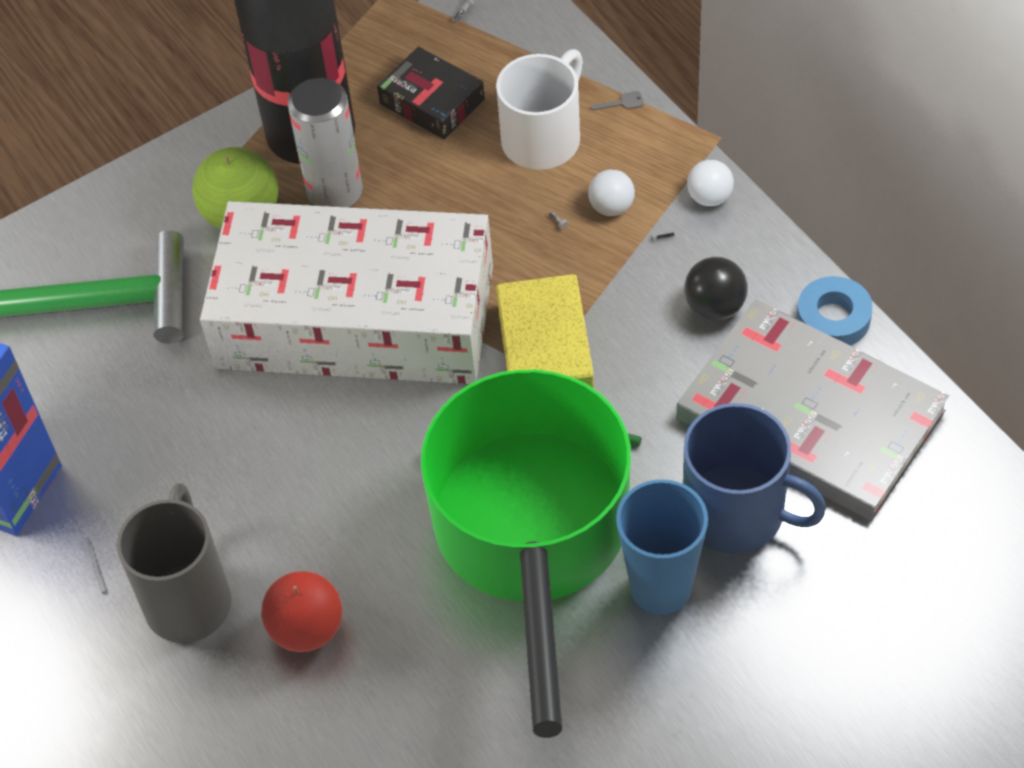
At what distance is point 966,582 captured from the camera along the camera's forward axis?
1.69 meters

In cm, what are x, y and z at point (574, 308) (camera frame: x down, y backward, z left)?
(-6.7, -182.1, -5.5)

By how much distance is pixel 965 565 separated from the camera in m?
1.70

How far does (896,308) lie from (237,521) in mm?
939

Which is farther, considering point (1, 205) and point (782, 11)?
point (1, 205)

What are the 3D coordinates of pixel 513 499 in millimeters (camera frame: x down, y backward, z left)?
(98, -1750, -1)

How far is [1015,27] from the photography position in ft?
6.22

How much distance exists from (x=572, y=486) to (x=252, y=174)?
422mm

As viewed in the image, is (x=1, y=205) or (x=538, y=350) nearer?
(x=538, y=350)

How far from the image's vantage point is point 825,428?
175.0cm

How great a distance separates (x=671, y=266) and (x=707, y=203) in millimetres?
71

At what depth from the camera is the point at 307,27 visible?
1832 mm

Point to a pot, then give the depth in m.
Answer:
[523,490], 1.754 m

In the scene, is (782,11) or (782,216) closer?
(782,216)

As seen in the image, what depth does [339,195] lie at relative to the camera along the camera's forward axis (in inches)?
75.55

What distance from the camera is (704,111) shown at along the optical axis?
8.344ft

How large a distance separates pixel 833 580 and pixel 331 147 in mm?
593

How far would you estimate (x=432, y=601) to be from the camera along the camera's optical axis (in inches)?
67.07
